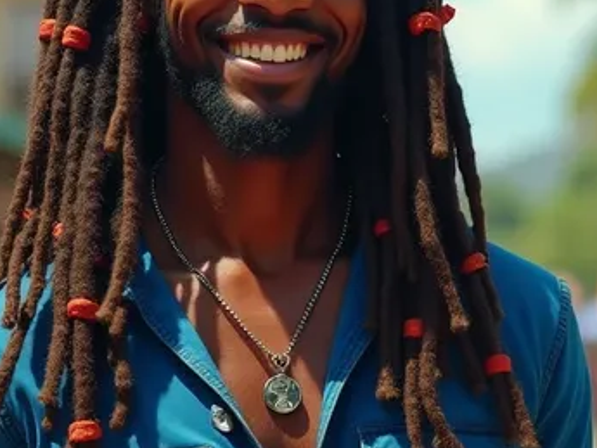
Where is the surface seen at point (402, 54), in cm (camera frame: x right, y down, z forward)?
(13, -21, 237)

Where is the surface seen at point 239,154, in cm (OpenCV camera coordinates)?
(-7, -8, 227)

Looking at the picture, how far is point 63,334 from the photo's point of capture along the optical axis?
220 cm

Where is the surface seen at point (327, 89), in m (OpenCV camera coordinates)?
(0.04, -0.16, 2.28)

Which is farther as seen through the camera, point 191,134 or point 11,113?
point 11,113

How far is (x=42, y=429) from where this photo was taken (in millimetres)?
2179

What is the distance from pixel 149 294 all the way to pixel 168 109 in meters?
0.26

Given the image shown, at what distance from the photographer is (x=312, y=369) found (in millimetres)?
2257

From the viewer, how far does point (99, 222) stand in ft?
7.56

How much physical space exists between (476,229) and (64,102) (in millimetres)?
549

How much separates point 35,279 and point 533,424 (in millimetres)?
628

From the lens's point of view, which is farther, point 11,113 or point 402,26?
point 11,113

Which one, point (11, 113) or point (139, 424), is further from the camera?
point (11, 113)

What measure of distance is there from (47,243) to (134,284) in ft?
0.46

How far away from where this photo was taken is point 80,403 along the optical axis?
215 centimetres

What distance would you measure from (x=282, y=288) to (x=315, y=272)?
0.05 metres

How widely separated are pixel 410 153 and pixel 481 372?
0.29 meters

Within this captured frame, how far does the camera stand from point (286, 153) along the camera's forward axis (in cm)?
226

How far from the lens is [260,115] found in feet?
7.38

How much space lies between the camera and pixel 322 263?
7.74 feet

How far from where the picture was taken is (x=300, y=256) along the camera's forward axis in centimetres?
236
